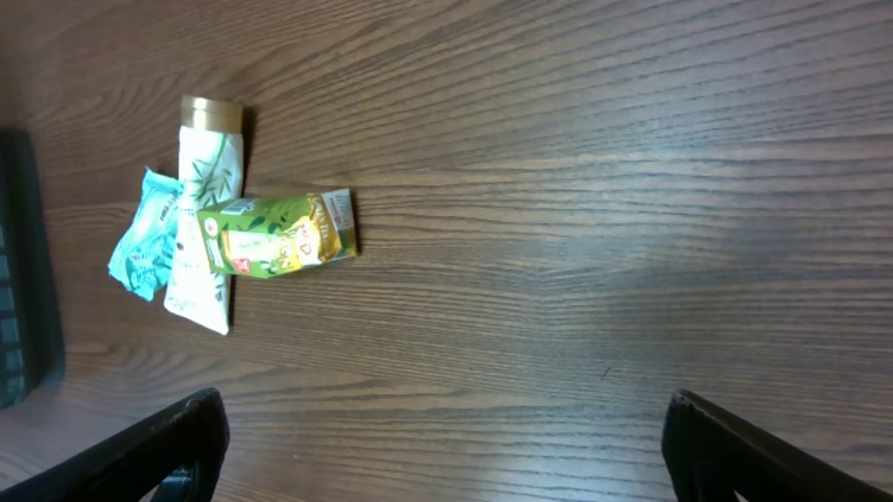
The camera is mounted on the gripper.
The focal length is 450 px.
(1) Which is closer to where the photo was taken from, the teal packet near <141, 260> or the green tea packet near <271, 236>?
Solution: The green tea packet
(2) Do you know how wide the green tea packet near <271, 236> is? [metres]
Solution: About 0.061 m
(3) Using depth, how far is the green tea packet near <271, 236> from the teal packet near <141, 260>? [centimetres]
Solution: About 18.7 cm
